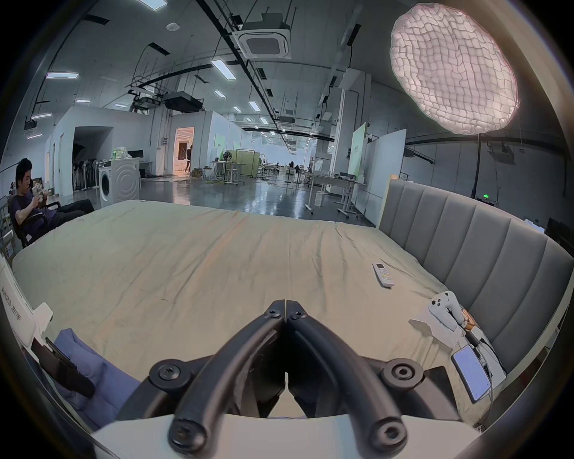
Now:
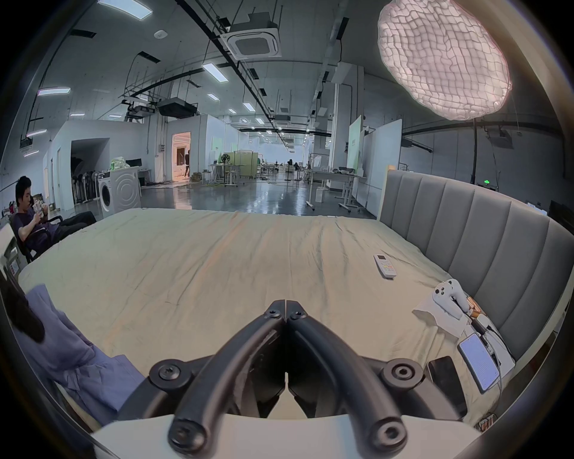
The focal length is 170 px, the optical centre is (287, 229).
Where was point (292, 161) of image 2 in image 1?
[294, 164]
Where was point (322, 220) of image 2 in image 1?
[322, 225]
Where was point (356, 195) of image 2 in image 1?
[355, 201]
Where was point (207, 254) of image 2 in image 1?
[206, 252]
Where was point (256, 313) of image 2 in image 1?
[255, 315]
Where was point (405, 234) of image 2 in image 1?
[403, 244]
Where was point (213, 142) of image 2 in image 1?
[215, 138]
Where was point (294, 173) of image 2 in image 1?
[294, 176]
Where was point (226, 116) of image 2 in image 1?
[230, 114]
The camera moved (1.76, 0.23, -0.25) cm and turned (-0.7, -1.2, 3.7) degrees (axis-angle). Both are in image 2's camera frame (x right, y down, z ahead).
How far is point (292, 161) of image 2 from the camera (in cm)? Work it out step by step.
Same point in image 1: (294, 164)
Lens distortion: small
Corrected for the turn = (294, 164) rotated by (0.7, 1.2, -3.7) degrees = (293, 161)
Parallax in x = 293 - 292 = 1 px, too small to triangulate
Depth by eye ≈ 669.1 cm
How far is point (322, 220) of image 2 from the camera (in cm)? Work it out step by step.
Same point in image 1: (322, 225)
Lens distortion: small
Corrected for the turn = (322, 225) rotated by (0.7, 1.2, -3.7) degrees = (325, 221)
Parallax in x = 325 - 322 = 3 px, too small to triangulate
Depth by eye ≈ 95.8 cm
